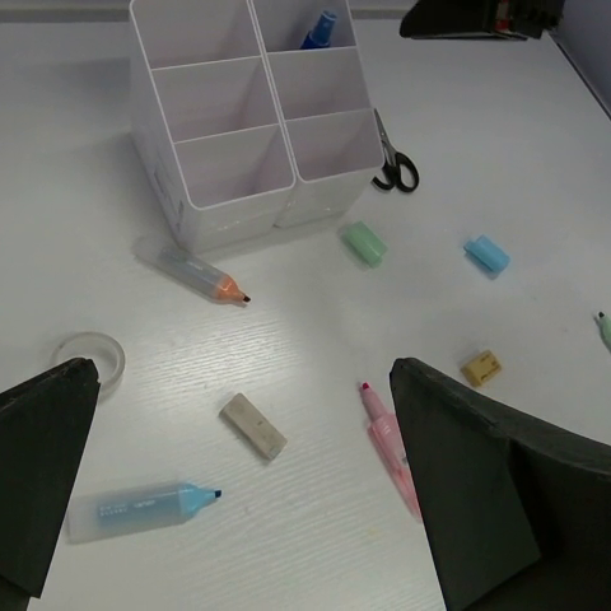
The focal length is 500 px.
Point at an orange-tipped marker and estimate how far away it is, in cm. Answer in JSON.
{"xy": [158, 251], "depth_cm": 41.8}
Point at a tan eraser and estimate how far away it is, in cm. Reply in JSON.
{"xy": [239, 413], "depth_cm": 38.1}
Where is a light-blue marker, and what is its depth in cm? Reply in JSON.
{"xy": [110, 514], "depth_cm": 32.8}
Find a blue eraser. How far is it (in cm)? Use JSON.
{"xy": [483, 251], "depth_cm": 50.9}
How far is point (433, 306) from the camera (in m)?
0.480
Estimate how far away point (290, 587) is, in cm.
34.8
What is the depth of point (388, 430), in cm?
40.3
